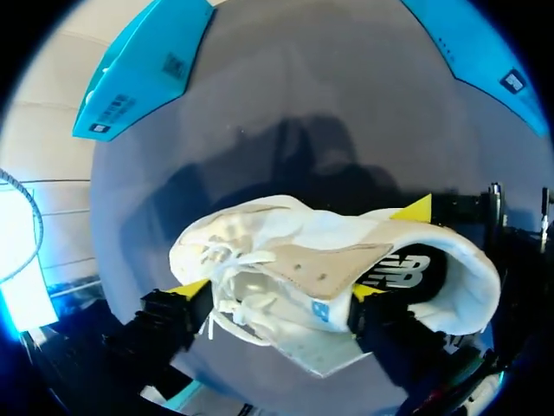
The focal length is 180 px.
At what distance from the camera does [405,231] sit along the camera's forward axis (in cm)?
8.2

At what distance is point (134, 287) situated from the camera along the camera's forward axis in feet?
1.03

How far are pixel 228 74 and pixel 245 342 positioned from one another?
1.273 ft

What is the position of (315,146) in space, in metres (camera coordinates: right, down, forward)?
(0.040, -0.065, 0.172)

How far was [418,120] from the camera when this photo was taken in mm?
132

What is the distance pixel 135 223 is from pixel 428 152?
0.47 meters

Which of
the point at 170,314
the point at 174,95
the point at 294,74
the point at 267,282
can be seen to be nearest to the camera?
the point at 170,314

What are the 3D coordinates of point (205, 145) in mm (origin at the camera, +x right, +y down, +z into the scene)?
(-90, -86, 213)

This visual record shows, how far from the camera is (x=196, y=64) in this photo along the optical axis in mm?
217

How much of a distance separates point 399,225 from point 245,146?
0.17 meters

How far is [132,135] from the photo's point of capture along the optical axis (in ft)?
0.92

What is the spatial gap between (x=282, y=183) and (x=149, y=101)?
0.925 feet

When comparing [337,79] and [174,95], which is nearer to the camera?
[337,79]

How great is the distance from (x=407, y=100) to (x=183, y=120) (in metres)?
0.30

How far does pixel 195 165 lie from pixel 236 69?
14.8cm

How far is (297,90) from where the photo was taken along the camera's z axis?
0.17 metres

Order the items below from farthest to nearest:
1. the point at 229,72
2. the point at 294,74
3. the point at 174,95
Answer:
the point at 174,95, the point at 229,72, the point at 294,74

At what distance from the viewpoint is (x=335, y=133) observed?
0.16 metres

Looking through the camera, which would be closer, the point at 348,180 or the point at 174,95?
the point at 348,180

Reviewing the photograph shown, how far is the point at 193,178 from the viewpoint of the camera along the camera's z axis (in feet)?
0.73

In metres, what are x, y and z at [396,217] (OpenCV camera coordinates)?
(0.092, 0.004, 0.117)

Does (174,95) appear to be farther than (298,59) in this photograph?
Yes

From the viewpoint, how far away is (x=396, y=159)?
146mm
